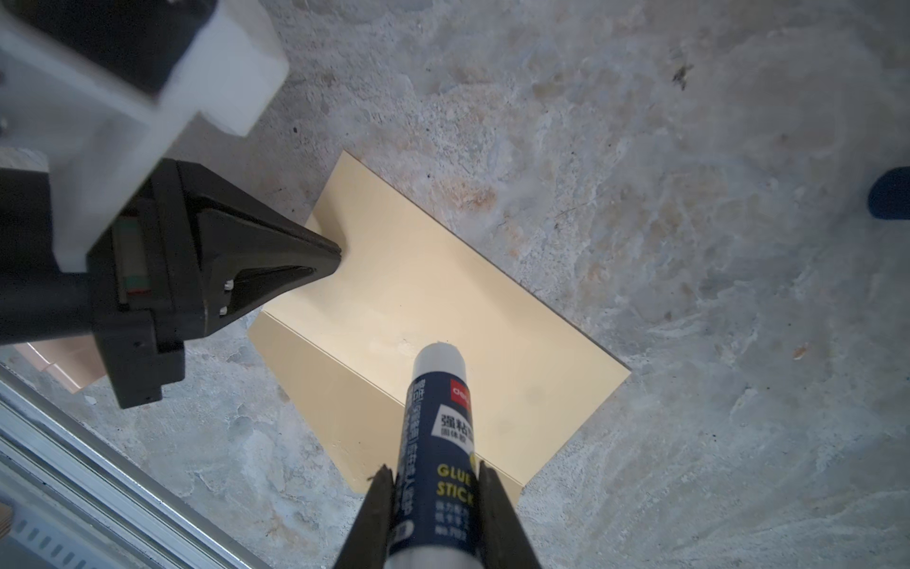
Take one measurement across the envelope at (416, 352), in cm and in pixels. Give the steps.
Actual size ~ 17.8 cm
Opposite edges: (333, 461), (487, 261)
Size in pixels = sqrt((487 - 333)**2 + (461 - 261)**2) = 252 px
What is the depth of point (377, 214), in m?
0.191
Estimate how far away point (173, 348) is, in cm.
11.3
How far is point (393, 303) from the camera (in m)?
0.205
